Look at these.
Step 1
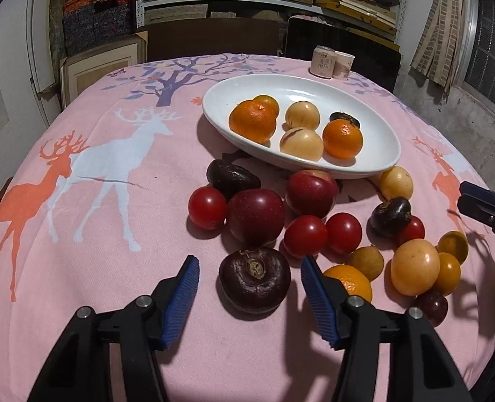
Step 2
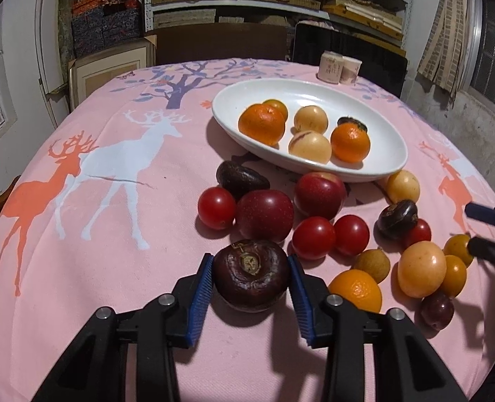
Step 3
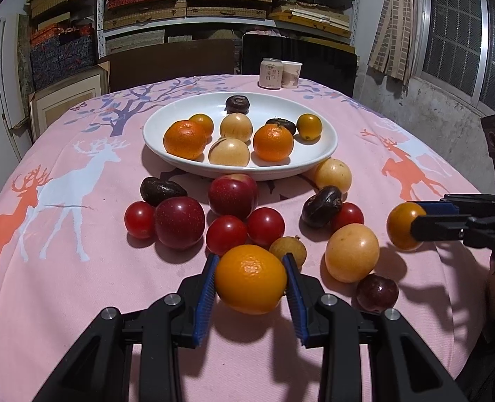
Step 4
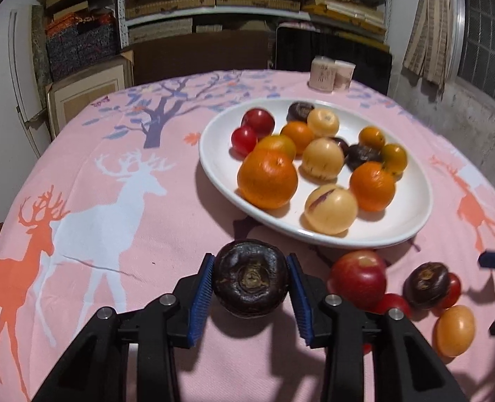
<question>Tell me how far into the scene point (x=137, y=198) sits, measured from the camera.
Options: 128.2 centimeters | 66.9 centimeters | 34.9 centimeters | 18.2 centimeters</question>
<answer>18.2 centimeters</answer>
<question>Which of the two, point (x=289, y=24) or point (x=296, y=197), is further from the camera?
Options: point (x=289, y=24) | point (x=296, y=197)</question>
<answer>point (x=289, y=24)</answer>
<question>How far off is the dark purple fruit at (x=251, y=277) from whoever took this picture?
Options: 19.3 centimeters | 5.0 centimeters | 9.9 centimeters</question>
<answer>9.9 centimeters</answer>
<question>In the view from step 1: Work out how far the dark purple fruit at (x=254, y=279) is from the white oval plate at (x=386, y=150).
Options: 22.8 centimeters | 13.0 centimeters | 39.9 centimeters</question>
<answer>22.8 centimeters</answer>
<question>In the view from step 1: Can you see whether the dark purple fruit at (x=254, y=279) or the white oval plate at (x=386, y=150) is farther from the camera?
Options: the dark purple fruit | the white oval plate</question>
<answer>the white oval plate</answer>
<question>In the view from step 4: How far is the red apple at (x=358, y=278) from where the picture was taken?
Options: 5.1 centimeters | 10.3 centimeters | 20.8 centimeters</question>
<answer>10.3 centimeters</answer>
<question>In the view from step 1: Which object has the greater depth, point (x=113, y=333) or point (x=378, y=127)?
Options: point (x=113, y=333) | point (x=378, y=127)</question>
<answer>point (x=378, y=127)</answer>
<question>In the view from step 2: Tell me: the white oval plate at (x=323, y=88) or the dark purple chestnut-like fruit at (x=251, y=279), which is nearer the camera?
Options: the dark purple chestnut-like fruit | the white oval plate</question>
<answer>the dark purple chestnut-like fruit</answer>
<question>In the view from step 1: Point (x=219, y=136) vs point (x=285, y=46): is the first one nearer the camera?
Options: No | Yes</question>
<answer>Yes</answer>
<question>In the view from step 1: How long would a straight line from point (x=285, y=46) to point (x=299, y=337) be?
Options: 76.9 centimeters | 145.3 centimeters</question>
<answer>145.3 centimeters</answer>
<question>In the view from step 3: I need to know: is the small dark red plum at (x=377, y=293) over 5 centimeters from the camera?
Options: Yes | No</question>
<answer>Yes</answer>
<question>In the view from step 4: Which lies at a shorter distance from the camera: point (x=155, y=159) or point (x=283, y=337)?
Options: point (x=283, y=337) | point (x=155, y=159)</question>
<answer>point (x=283, y=337)</answer>
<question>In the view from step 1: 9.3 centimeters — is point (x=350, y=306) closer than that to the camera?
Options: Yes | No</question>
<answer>Yes</answer>
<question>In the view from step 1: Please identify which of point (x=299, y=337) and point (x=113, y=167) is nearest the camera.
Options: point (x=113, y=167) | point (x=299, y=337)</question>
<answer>point (x=299, y=337)</answer>
